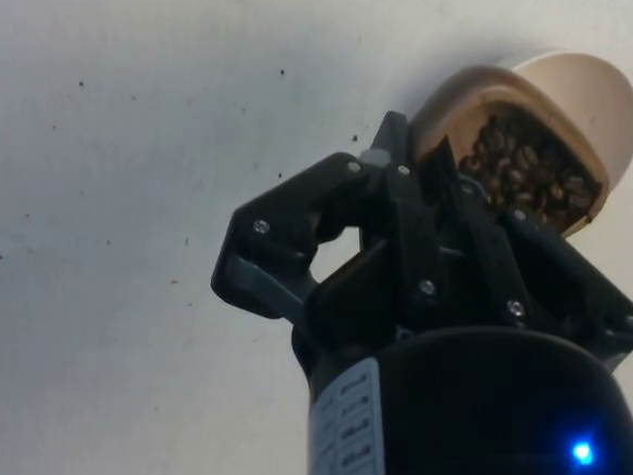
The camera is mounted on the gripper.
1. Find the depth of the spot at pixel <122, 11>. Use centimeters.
Its depth is about 36.4 centimeters.
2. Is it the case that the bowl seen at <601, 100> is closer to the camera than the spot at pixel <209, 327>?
Yes
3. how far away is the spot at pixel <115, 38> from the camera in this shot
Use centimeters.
Roughly 37.1 centimeters.
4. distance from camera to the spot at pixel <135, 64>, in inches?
Estimated at 14.9 inches.
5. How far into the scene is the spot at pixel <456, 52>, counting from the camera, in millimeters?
That's 409 millimeters.
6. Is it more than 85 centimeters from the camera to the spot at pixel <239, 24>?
No
